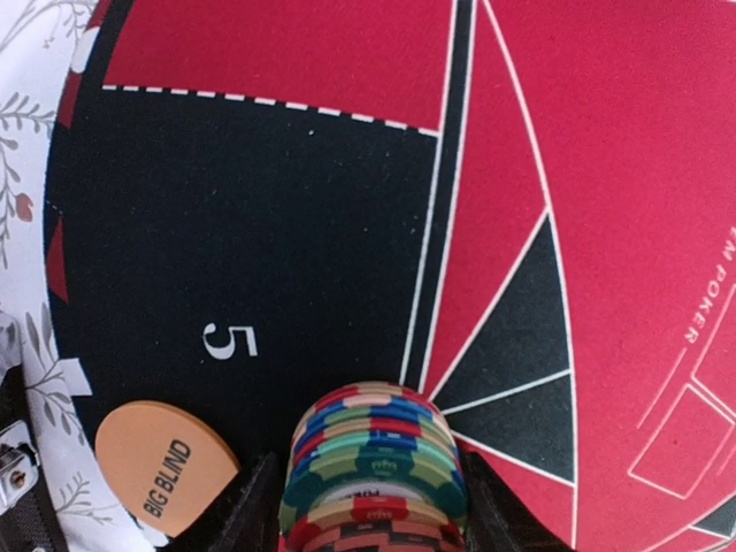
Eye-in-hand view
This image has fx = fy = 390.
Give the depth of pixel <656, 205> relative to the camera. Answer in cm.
8.5 cm.
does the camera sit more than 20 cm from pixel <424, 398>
No.
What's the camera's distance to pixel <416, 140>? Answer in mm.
83 mm.
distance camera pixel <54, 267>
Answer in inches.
3.4 in.
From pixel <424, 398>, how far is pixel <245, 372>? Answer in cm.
4.3 cm.
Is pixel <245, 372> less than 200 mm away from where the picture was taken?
Yes.
